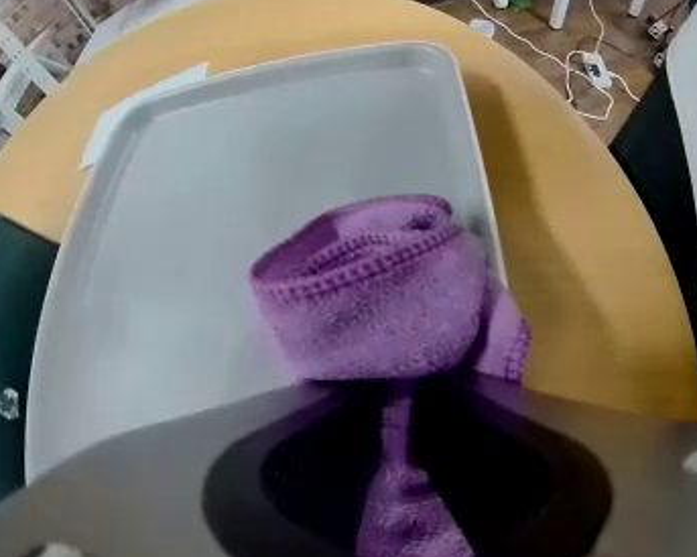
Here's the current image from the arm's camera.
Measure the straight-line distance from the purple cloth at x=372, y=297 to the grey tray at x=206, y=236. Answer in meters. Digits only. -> 0.118
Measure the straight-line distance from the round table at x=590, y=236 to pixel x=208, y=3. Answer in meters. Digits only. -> 0.536
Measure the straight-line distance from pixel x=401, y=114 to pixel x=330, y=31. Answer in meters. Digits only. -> 0.153
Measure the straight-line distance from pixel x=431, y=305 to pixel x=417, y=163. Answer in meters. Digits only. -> 0.088
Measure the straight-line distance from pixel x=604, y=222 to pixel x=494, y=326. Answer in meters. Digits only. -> 0.094
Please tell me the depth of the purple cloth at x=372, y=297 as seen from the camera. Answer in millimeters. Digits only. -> 86
